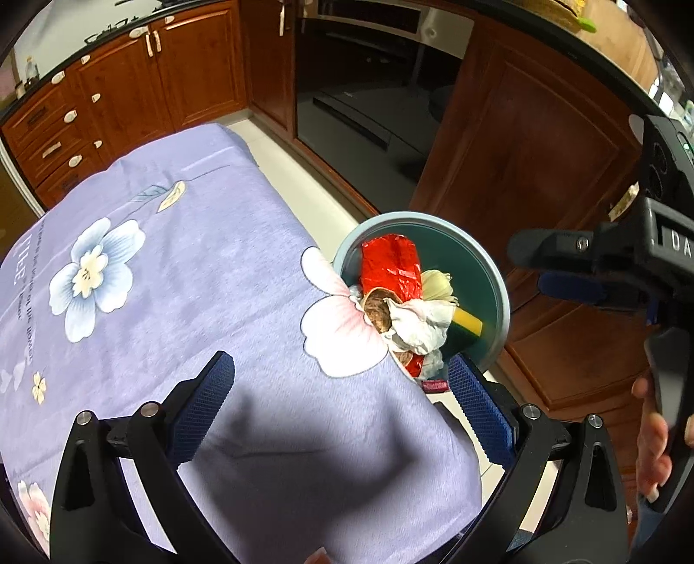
Q1. would the lilac flowered cloth at pixel (174, 257) travel farther from the camera or closer to it on its way to the red foil wrapper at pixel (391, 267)?
A1. Farther.

Q2. Is the red foil wrapper narrow enough for a parallel gripper with a 2 in stroke? True or false?
A2. False.

Q3. Imagine someone sliding the lilac flowered cloth at pixel (174, 257) over to the red foil wrapper. Right or left, in the image?
A3. Right.

